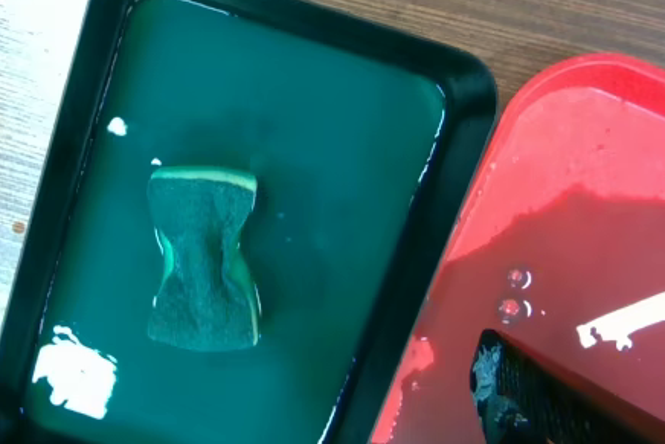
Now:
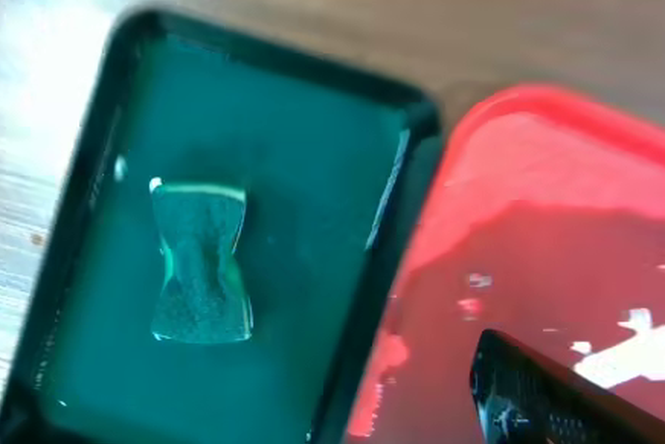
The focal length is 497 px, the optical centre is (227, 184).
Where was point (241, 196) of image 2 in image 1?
[251, 183]
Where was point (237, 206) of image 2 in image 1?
[245, 196]
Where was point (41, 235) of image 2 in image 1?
[24, 223]
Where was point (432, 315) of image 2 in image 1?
[465, 316]
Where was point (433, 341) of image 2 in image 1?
[466, 344]
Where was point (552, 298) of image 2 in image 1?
[606, 299]
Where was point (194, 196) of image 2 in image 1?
[196, 184]
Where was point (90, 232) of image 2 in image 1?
[78, 220]
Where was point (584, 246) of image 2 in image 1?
[649, 241]
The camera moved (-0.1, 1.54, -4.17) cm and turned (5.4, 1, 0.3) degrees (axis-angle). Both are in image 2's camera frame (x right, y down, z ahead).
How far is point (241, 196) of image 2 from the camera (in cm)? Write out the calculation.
Same point in image 1: (251, 183)
Lens distortion: small
Corrected for the turn = (251, 183) rotated by (-5.4, -1, -0.3) degrees = (243, 230)
Shift in y = 230 - 196 = 34 px
Pixels from centre = 230 - 184 = 46 px
Depth = (focal length * move down - pixels from centre * move ahead) / shift = (497 * 1.54 - 46 * (-4.17)) / 34 = (765.38 - (-191.82)) / 34 = 957.2 / 34 = 28.2 cm
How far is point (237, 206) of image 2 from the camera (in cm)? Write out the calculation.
Same point in image 1: (245, 196)
Lens distortion: small
Corrected for the turn = (245, 196) rotated by (-5.4, -1, -0.3) degrees = (237, 243)
Shift in y = 243 - 206 = 37 px
Pixels from centre = 243 - 184 = 59 px
Depth = (focal length * move down - pixels from centre * move ahead) / shift = (497 * 1.54 - 59 * (-4.17)) / 37 = (765.38 - (-246.03)) / 37 = 1011.41 / 37 = 27.3 cm
